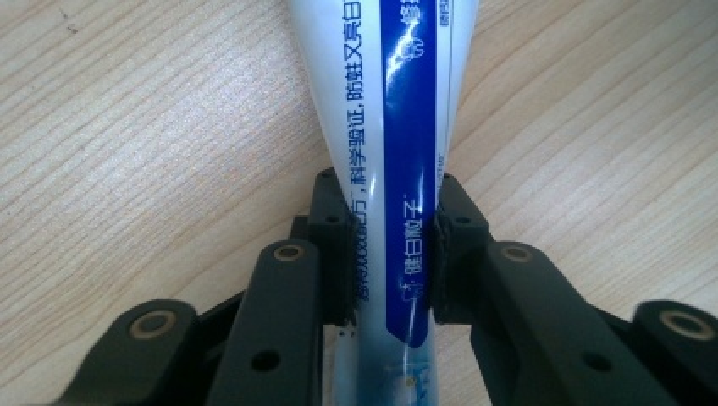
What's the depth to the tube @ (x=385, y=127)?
It's roughly 76 mm from the lens.
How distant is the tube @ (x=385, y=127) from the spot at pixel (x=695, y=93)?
Roughly 132 mm in a straight line.
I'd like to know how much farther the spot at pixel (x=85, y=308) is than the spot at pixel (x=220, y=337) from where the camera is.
Estimated 48 mm.
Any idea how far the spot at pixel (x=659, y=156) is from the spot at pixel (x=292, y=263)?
It comes to 142 mm.
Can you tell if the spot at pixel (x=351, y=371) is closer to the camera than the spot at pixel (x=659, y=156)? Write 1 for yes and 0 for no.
1
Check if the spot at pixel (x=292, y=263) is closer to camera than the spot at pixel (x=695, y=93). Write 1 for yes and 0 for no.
1
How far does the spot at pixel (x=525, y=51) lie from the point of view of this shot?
About 122 mm.
